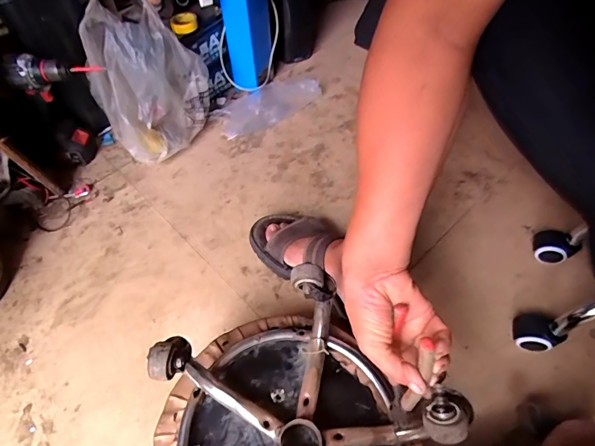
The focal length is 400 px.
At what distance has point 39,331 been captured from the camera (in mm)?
665

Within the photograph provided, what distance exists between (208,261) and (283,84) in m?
0.545

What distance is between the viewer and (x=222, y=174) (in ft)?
2.836

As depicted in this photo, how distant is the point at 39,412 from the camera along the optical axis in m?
0.594

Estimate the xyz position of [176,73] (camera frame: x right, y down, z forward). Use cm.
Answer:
(-25.5, -31.5, 83.1)

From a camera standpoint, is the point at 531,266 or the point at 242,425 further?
the point at 531,266

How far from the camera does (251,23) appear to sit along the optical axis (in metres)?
0.914

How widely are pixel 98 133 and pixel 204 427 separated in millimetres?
729

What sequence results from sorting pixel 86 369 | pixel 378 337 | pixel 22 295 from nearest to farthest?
pixel 378 337 → pixel 86 369 → pixel 22 295

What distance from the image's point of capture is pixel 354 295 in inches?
16.44

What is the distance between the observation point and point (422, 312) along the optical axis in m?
0.434

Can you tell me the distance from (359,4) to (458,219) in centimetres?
95.4

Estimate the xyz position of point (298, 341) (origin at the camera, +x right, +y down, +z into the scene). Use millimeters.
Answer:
(1, 168, 571)

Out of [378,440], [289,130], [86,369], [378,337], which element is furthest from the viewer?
[289,130]

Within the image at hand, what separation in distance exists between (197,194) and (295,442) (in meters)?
0.519

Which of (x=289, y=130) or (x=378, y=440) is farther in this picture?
(x=289, y=130)

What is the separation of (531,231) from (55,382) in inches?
34.02

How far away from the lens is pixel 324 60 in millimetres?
1142

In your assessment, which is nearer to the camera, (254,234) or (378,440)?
(378,440)

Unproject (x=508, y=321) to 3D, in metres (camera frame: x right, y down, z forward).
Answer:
(0.346, 0.161, 0.670)

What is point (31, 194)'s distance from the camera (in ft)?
2.653

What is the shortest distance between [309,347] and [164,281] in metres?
0.306

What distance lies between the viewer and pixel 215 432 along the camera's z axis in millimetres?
504
